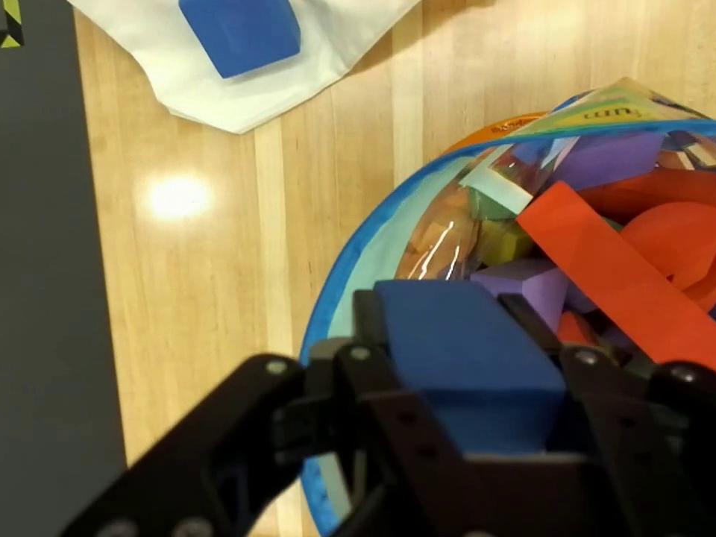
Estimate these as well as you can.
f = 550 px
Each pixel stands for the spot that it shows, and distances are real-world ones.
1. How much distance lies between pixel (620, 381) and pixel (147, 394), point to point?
approximately 57.5 centimeters
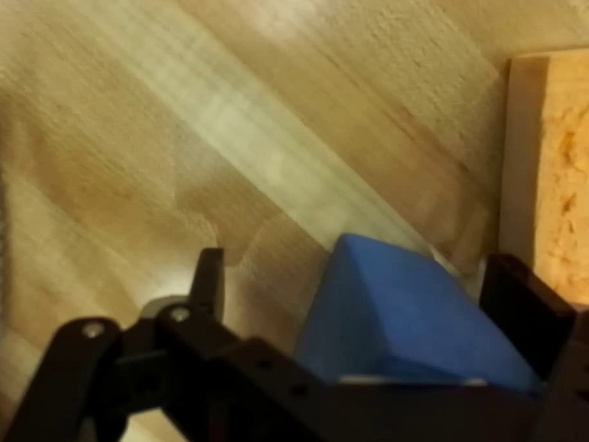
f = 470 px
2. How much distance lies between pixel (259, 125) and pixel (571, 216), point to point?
approximately 9.7 centimeters
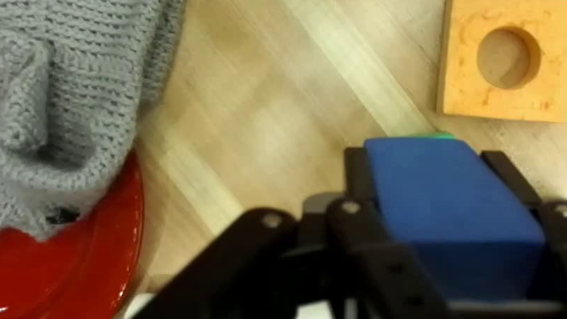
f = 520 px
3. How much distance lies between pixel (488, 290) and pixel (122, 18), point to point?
approximately 26.4 centimeters
